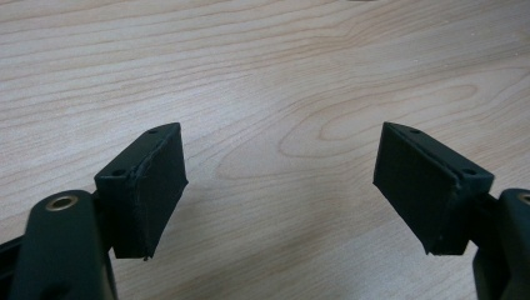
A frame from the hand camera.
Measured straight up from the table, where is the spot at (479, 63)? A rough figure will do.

0 mm

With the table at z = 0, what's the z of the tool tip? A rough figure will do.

17 mm

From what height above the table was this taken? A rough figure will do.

112 mm

